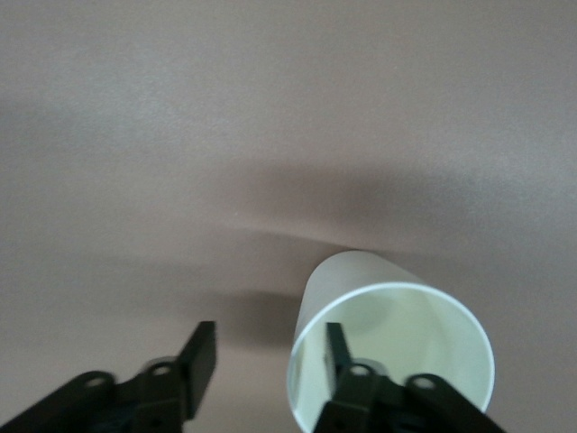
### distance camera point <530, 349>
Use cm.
22.1 cm.

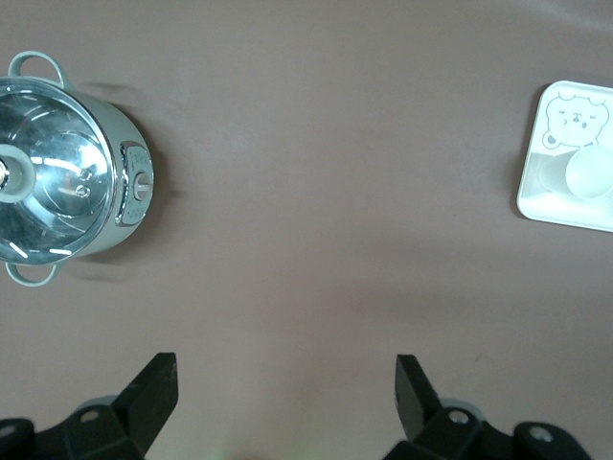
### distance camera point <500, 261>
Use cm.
62.7 cm.

